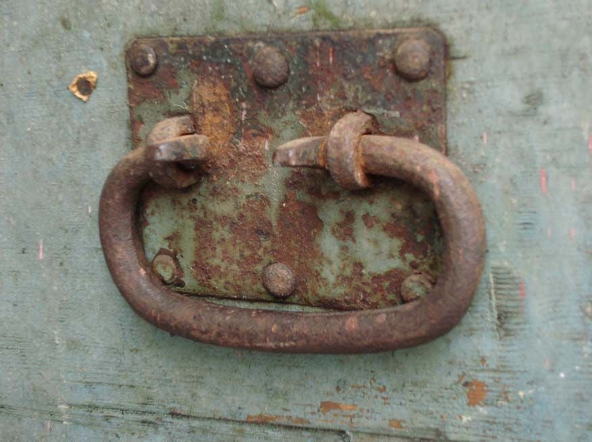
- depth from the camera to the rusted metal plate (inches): 11.4
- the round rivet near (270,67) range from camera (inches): 11.1
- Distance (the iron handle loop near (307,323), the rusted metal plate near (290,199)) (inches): 1.7
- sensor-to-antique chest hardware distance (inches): 11.6
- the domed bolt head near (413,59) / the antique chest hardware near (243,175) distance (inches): 2.7
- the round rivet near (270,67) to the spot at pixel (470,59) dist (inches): 2.5
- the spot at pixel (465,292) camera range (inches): 10.2
